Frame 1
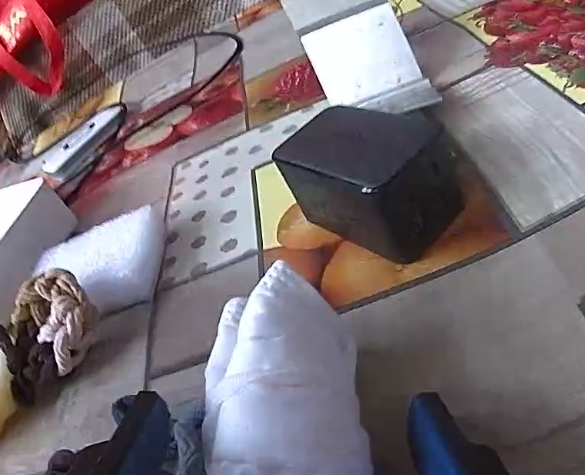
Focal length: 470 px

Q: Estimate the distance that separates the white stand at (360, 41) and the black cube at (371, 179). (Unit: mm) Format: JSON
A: {"result_mm": 134}
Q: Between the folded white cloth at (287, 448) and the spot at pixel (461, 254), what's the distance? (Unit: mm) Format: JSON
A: {"result_mm": 96}
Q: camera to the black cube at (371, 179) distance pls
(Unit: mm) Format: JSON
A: {"result_mm": 153}
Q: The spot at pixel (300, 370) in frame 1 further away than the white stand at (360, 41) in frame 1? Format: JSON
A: {"result": false}
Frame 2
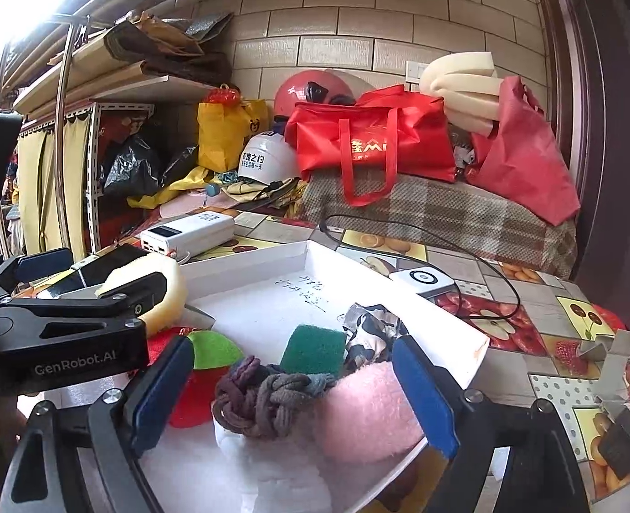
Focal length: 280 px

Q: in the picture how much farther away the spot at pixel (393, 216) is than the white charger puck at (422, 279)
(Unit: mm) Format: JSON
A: {"result_mm": 268}
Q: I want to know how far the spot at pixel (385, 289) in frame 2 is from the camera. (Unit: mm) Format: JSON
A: {"result_mm": 271}
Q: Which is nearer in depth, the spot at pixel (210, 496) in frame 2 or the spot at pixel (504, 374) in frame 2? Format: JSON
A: {"result": "spot at pixel (210, 496) in frame 2"}
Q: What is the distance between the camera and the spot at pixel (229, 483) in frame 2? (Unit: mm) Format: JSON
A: {"result_mm": 114}
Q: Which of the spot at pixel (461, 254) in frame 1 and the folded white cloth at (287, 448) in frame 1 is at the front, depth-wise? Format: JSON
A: {"result": "folded white cloth at (287, 448) in frame 1"}
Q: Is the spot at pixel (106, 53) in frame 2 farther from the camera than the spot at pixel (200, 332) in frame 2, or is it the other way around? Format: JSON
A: {"result": "spot at pixel (106, 53) in frame 2"}
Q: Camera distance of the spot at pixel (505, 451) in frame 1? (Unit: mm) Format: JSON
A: {"result_mm": 105}
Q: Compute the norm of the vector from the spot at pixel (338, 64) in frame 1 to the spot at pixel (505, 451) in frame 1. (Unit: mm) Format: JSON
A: {"result_mm": 217}
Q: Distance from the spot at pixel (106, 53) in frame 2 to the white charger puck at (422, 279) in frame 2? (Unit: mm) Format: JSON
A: {"result_mm": 840}
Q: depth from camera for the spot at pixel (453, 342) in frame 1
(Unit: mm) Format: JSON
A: {"result_mm": 138}
